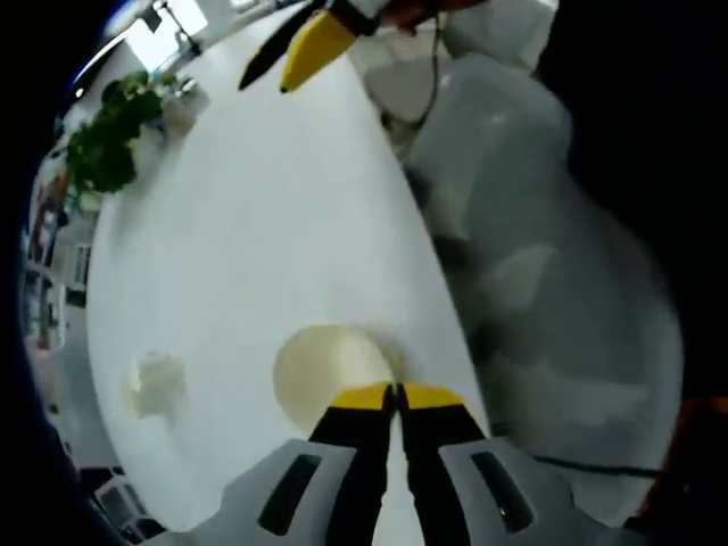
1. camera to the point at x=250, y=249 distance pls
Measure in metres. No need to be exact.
0.26
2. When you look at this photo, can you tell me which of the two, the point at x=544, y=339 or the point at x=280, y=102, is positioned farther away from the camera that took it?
point at x=280, y=102
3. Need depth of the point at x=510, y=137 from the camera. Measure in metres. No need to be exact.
0.15
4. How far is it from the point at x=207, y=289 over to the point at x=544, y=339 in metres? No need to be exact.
0.39
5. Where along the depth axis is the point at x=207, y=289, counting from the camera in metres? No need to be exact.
0.25
